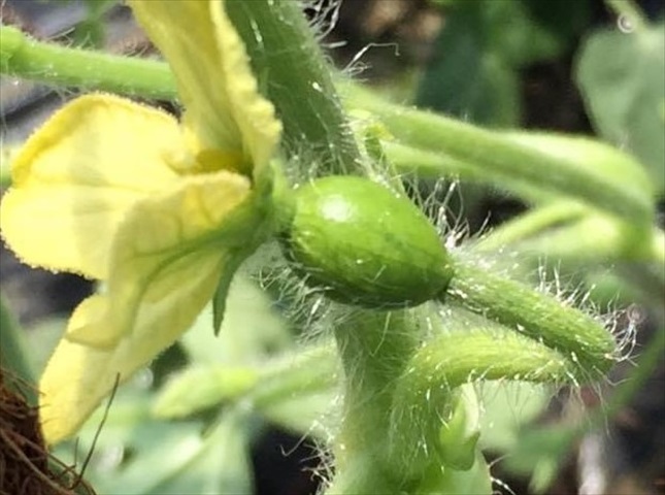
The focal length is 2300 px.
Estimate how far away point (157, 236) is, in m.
0.156
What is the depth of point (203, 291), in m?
0.162
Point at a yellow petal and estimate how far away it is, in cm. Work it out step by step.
Pixel: (147, 292)
Edges: (42, 426), (240, 176)
Span in the image = √((240 - 42)² + (426 - 176)²) = 319 px
Real span ≈ 2.2 cm
Depth = focal length · real span / span in the image = 2300 · 2.2 / 319 = 15.9 cm
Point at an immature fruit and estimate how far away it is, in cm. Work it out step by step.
Pixel: (366, 244)
Edges: (294, 209), (446, 284)
Span in the image = √((446 - 294)² + (284 - 209)²) = 169 px
Real span ≈ 1.2 cm
Depth = focal length · real span / span in the image = 2300 · 1.2 / 169 = 16.3 cm
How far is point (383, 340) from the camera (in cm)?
17.8
